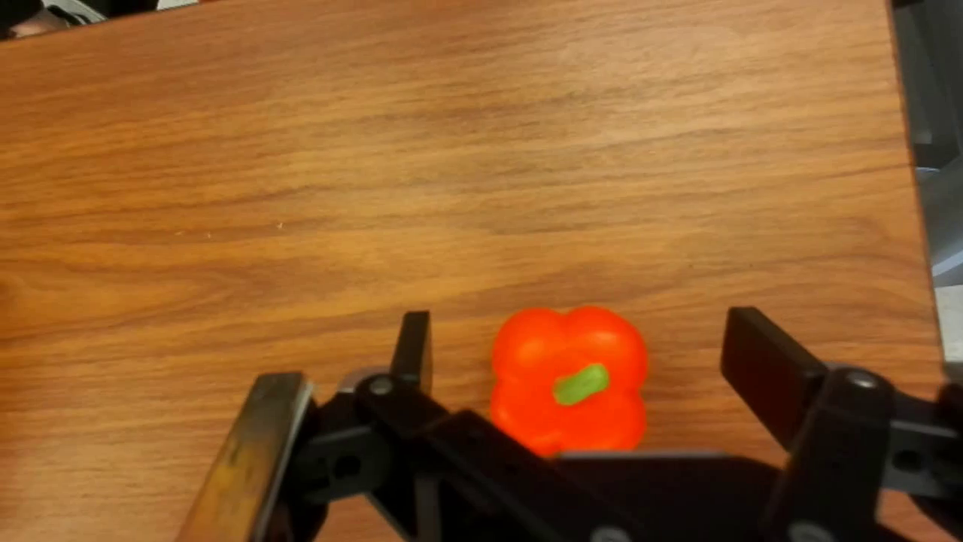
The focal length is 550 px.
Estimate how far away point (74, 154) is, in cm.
25.2
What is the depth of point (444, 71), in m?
0.225
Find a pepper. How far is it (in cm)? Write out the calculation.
Pixel: (569, 369)
Edges: (495, 381), (644, 381)
Size in the image = 644 - 495 = 149 px
True size ~ 4.9 cm
Distance = focal length * true size / size in the image = 550 * 4.9 / 149 = 18.1 cm
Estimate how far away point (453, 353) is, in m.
0.220
